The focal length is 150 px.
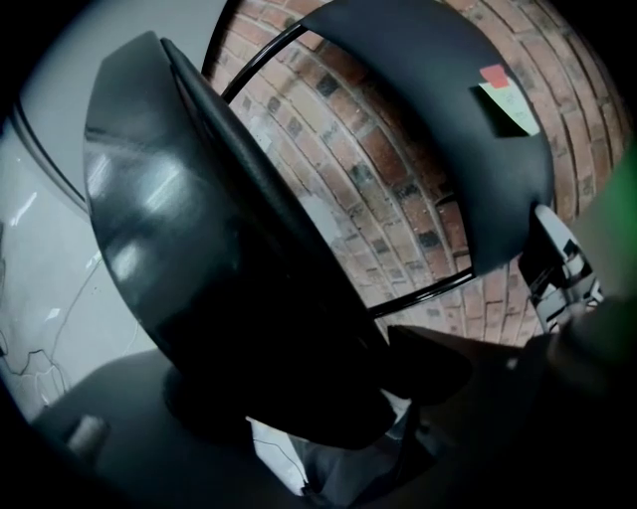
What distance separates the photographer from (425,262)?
0.310 m

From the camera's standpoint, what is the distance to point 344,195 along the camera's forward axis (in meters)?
0.327

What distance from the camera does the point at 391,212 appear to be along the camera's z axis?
0.289m

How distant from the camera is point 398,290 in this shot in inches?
16.08

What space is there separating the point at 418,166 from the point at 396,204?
0.273 feet

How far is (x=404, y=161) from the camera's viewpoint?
21.7 cm

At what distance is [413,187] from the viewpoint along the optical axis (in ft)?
0.772

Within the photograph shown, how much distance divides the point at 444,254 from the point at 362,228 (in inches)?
7.67

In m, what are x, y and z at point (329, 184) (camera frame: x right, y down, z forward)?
(0.020, -0.161, 0.329)

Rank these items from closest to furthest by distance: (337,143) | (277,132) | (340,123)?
(340,123) < (337,143) < (277,132)

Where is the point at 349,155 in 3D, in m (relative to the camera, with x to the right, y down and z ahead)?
(0.057, -0.195, 0.263)

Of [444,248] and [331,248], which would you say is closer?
[444,248]

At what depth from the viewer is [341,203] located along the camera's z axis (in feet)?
1.126

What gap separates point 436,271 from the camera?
11.96 inches

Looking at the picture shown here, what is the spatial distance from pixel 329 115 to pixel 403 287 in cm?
45.4

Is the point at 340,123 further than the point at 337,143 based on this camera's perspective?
No

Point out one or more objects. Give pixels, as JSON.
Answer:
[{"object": "seat", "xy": [199, 249]}]

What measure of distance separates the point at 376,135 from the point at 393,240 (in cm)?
21.9
